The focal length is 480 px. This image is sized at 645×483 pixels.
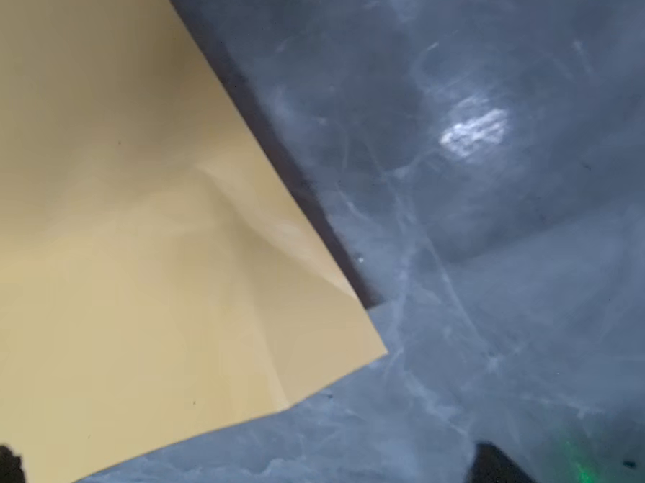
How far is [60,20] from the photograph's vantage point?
0.099 meters

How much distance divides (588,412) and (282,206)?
0.105 metres

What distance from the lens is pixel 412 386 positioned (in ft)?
0.507

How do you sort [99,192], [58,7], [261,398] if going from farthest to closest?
[261,398] > [99,192] > [58,7]

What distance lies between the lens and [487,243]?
13.2 centimetres

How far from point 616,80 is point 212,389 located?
12.9 cm

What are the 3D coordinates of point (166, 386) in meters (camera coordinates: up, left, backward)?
(-0.044, 0.051, -0.154)

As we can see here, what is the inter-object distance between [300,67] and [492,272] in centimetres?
7.0

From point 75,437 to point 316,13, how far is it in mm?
155

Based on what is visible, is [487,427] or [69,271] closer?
[69,271]

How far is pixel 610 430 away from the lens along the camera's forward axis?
6.43 inches

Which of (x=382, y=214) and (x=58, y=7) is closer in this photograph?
(x=58, y=7)

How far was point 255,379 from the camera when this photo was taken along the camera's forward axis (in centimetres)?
15.2

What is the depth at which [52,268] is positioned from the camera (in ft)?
0.428

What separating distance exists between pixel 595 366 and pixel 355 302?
0.066 meters

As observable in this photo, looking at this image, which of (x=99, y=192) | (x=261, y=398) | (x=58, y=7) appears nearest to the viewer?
(x=58, y=7)

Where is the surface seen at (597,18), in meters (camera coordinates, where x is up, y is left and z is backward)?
(0.043, -0.054, -0.108)

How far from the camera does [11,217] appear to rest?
122 mm

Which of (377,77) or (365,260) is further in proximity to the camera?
(365,260)

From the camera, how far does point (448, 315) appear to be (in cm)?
14.2

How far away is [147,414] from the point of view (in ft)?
0.522

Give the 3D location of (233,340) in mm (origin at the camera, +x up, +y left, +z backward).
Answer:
(-27, 27, -145)

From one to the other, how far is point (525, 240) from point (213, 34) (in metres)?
0.089
